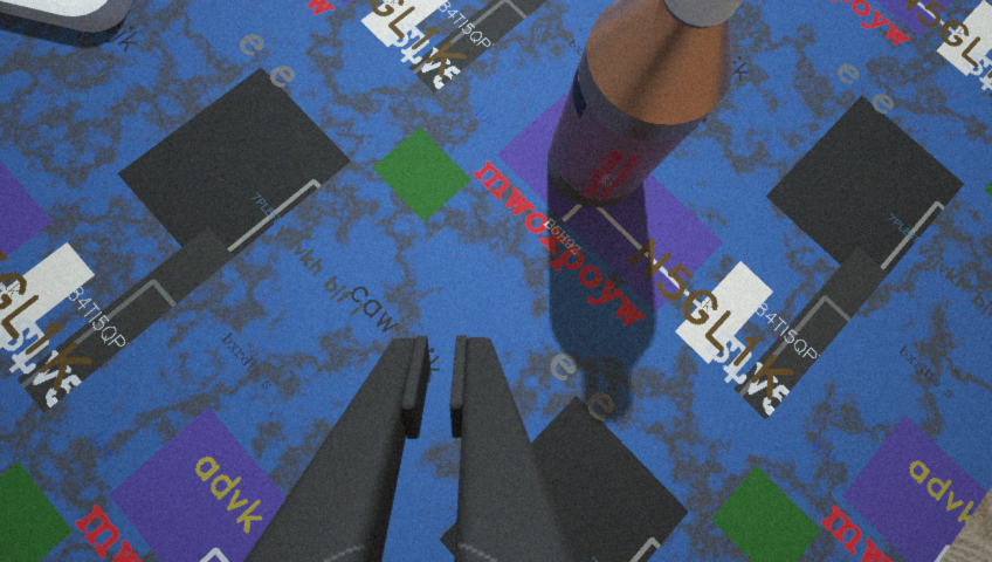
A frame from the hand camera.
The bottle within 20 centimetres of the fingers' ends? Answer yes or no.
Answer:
Yes
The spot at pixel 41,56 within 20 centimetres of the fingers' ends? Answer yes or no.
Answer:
No
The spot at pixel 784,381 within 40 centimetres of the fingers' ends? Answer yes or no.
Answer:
Yes
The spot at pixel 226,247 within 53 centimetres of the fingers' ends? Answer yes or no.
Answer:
Yes
